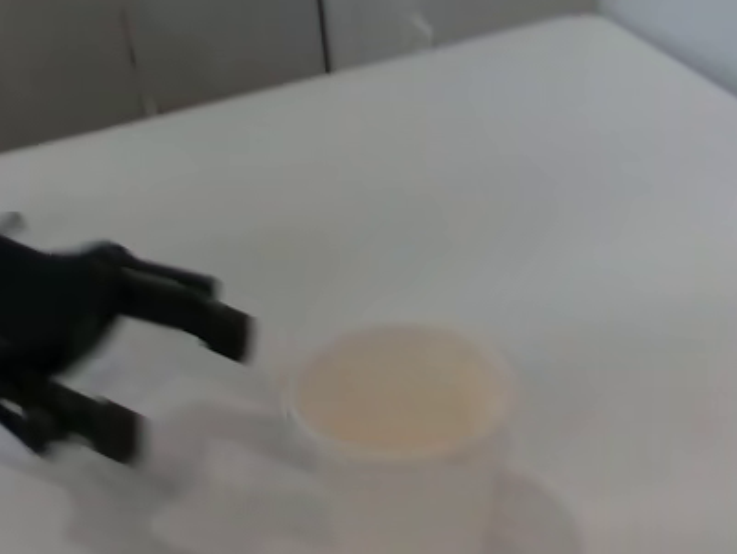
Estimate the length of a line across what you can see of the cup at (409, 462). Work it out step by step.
True span ≈ 6.6 cm
Edges: (331, 495), (503, 425)
Span in pixels = √((503 − 331)² + (495 − 425)²) = 186 px
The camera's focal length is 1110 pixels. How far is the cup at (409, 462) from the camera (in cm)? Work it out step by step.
Distance from the camera = focal length × true span ÷ span in pixels = 1110 × 6.6 ÷ 186 = 39.4 cm
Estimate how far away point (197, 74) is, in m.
2.082
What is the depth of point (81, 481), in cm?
48.6
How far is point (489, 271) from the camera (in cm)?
57.6
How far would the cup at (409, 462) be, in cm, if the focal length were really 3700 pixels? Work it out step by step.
Distance from the camera = focal length × true span ÷ span in pixels = 3700 × 6.6 ÷ 186 = 131.3 cm
